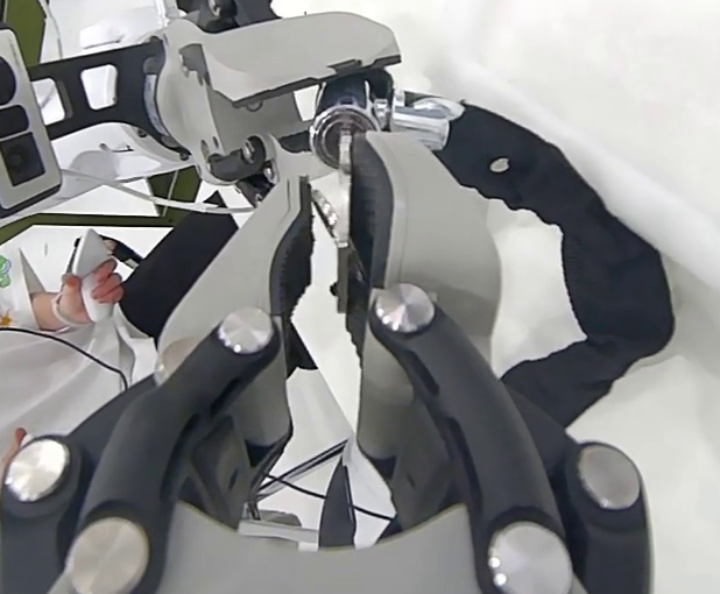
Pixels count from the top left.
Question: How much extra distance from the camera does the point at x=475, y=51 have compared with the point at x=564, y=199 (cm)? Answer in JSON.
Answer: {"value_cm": 4.0}

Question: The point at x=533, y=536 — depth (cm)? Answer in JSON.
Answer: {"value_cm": 7.0}

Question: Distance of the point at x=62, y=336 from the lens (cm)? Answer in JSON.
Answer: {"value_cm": 84.8}

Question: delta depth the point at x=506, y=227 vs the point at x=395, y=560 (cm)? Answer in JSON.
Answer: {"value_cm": 21.4}

